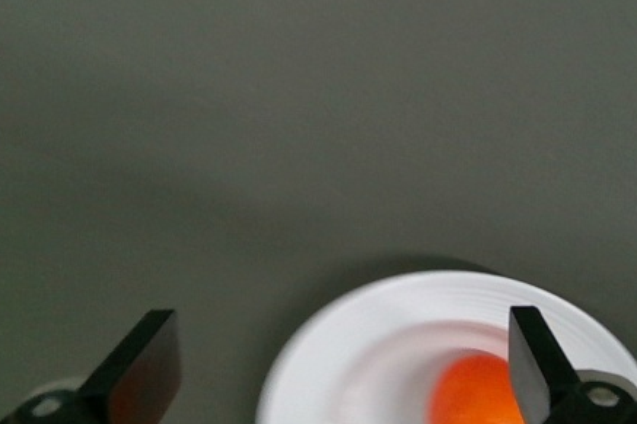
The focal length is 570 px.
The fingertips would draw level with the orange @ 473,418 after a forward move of 10.3 cm.
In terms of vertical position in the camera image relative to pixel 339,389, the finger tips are further up.
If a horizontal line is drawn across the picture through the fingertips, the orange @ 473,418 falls below it.
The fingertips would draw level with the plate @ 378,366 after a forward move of 15.1 cm.
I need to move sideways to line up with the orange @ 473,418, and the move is 5.5 cm to the right.
